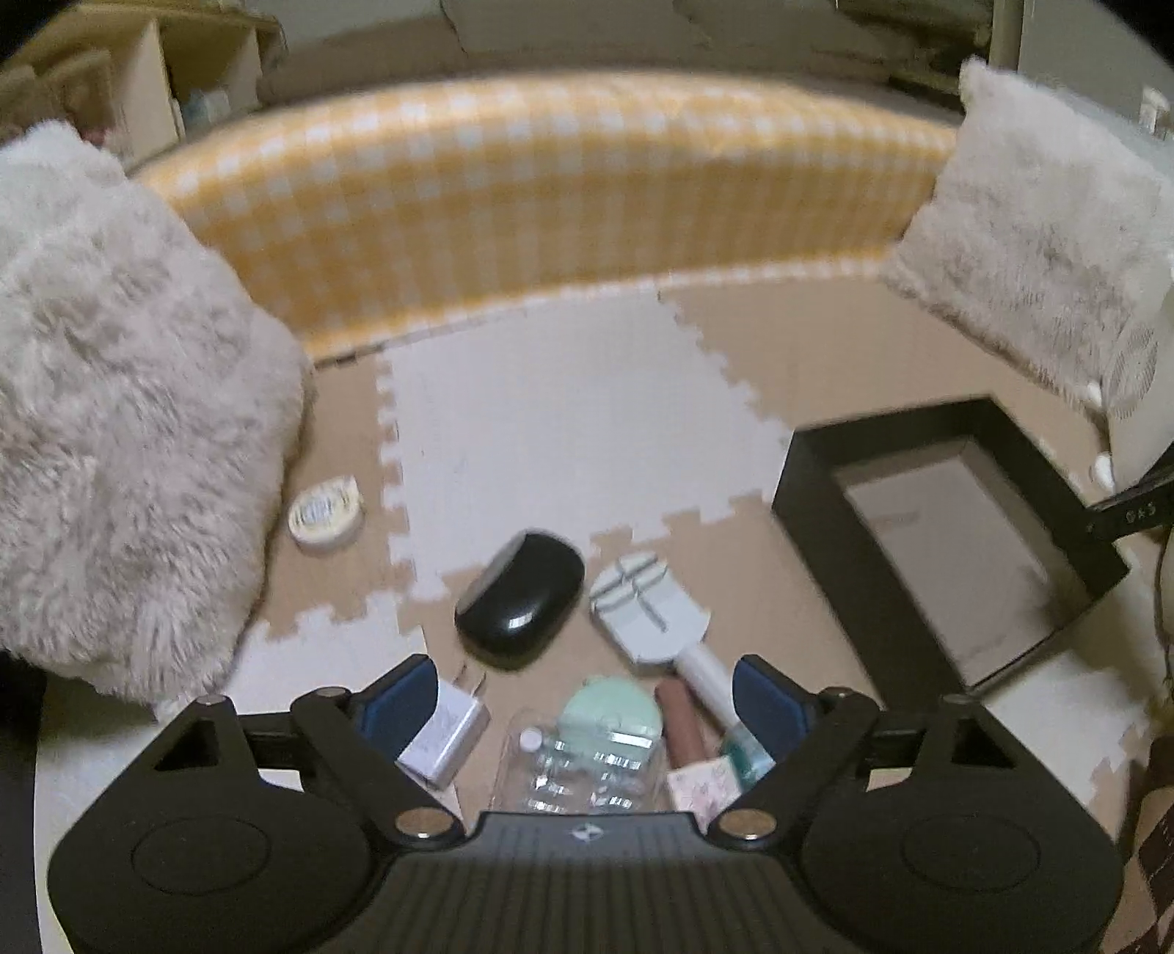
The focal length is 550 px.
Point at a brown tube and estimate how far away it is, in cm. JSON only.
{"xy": [683, 723], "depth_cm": 24.8}
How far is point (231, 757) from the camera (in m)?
0.069
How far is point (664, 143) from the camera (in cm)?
37.9
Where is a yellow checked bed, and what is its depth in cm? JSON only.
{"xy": [551, 191], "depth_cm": 40.1}
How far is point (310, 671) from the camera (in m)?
0.282
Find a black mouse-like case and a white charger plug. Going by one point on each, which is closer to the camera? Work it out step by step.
Black mouse-like case: pixel (522, 599), depth ≈ 27.9 cm
White charger plug: pixel (445, 731), depth ≈ 24.0 cm
Depths: 24.0 < 27.9
Closer: white charger plug
